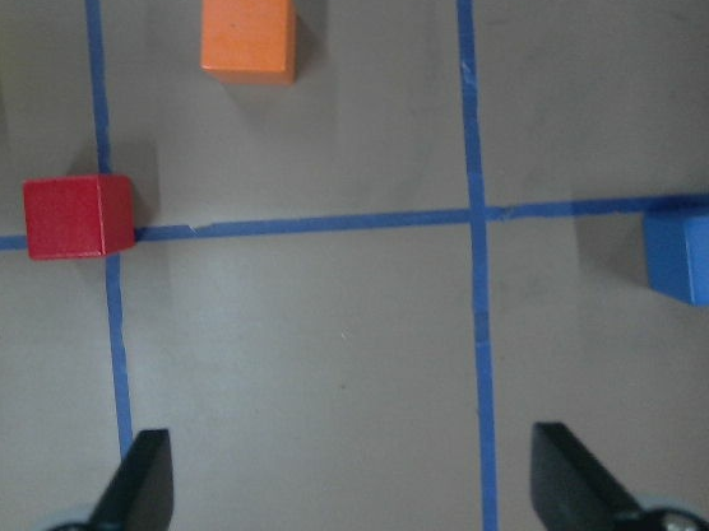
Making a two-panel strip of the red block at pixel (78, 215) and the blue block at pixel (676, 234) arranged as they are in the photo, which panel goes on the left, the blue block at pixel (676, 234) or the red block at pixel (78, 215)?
the red block
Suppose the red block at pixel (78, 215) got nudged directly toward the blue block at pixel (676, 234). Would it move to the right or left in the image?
right
